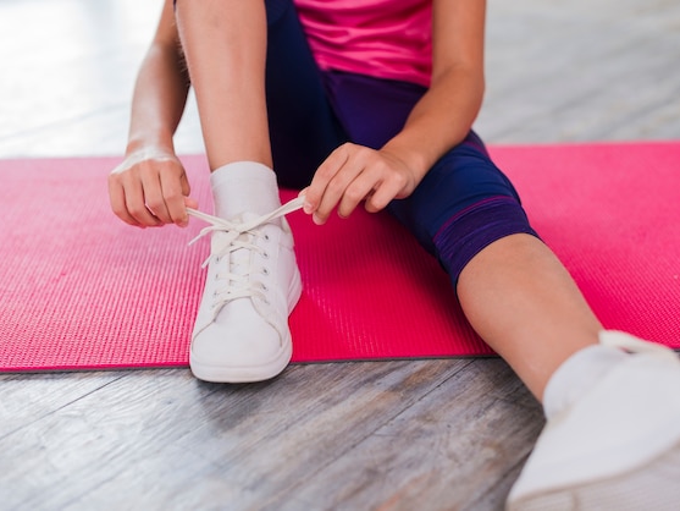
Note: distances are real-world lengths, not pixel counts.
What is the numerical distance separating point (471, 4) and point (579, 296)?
475mm

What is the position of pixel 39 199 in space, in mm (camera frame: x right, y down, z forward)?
(-477, -88, 1438)

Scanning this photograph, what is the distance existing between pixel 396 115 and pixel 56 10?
7.74ft

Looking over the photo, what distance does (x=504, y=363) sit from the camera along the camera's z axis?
96 cm

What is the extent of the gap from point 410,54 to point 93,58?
4.85ft

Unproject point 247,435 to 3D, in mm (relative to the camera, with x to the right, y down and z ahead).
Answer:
(-87, 170, 850)

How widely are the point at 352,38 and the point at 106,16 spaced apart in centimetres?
204

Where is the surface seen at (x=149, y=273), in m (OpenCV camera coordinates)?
(-0.25, 0.02, 1.17)

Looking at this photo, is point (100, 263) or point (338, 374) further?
point (100, 263)

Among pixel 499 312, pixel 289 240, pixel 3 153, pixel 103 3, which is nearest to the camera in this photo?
pixel 499 312

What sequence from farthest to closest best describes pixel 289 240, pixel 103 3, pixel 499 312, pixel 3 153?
pixel 103 3
pixel 3 153
pixel 289 240
pixel 499 312

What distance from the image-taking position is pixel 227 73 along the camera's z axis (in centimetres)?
104

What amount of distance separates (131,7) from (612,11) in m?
1.70

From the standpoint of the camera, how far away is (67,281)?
3.78ft

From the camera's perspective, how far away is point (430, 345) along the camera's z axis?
38.8 inches

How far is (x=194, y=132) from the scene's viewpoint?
6.19 feet

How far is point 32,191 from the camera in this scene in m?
1.48

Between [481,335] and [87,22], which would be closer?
[481,335]

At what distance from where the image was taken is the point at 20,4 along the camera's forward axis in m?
3.31

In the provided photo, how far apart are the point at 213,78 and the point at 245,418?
0.40m

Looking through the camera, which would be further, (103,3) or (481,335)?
(103,3)

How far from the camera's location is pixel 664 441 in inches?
24.9

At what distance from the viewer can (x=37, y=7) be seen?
3256 mm
